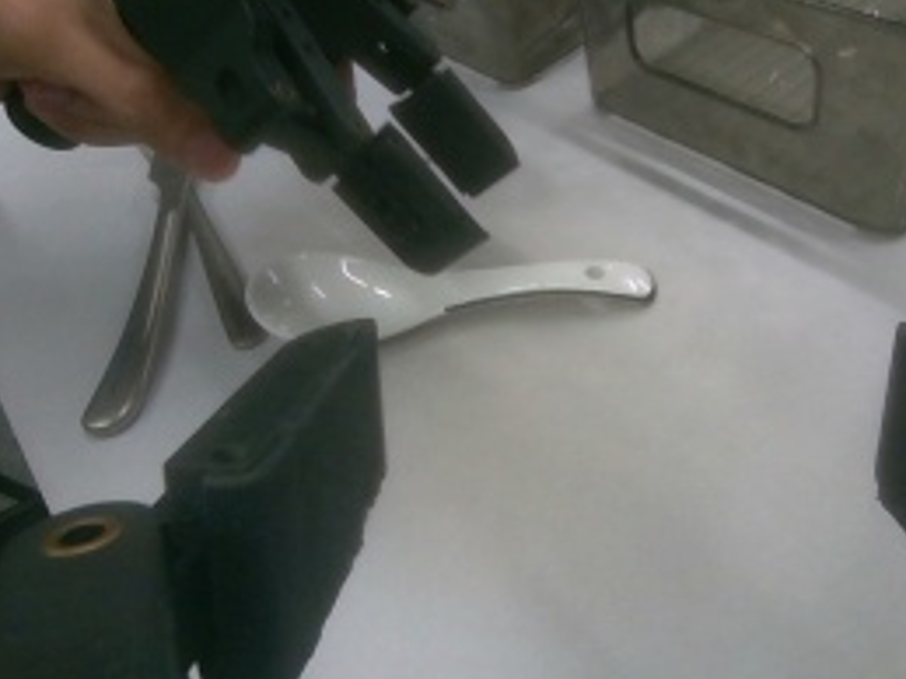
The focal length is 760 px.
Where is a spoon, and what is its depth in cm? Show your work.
Position in the image: (313, 288)
Edges: (246, 295), (652, 295)
Size in pixels = 652 - 246 = 406 px
True size ≈ 14.1 cm
Distance from the camera = focal length · true size / size in pixels = 760 · 14.1 / 406 = 26.4 cm
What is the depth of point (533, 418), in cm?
23.0
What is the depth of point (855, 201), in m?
0.256
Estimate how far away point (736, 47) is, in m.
0.320
